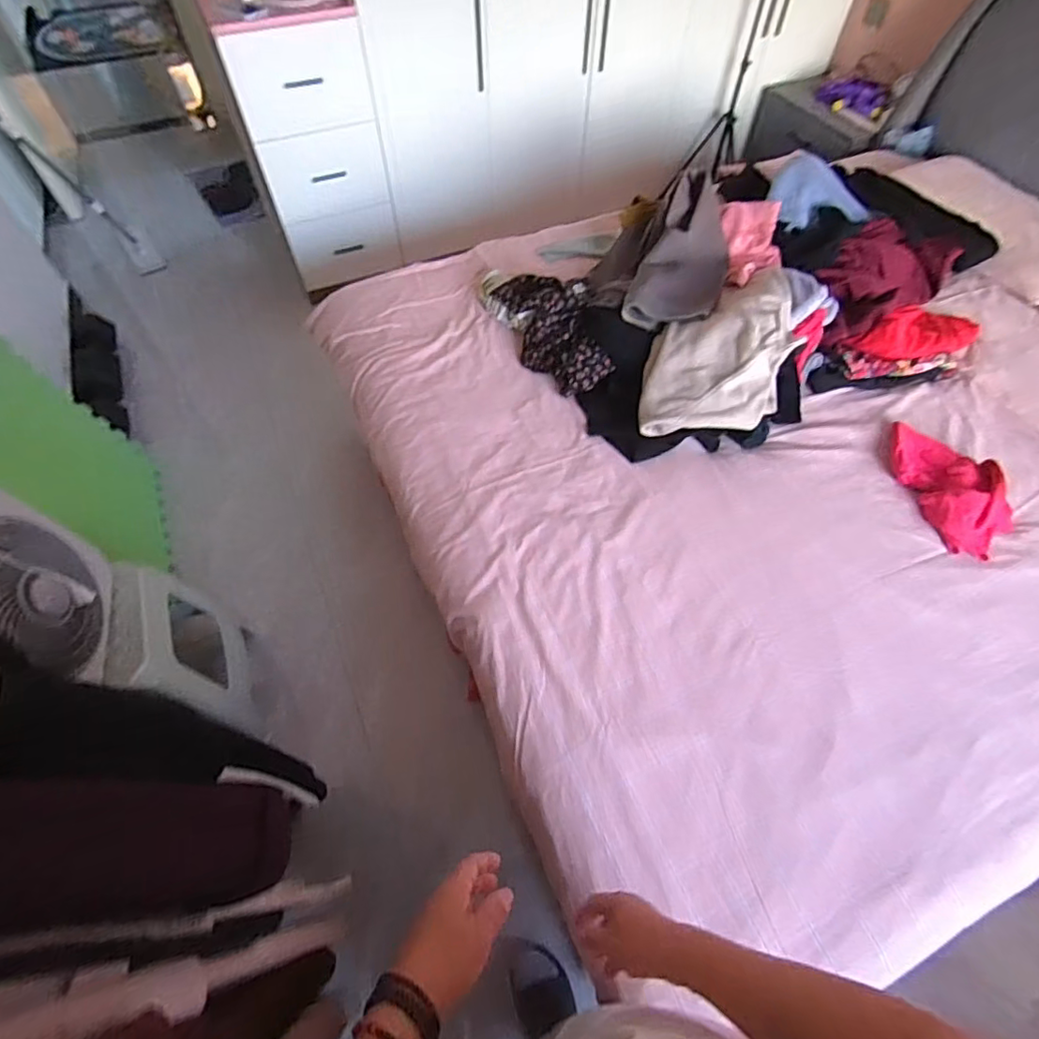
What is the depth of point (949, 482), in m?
1.124
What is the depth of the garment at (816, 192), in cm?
147.0
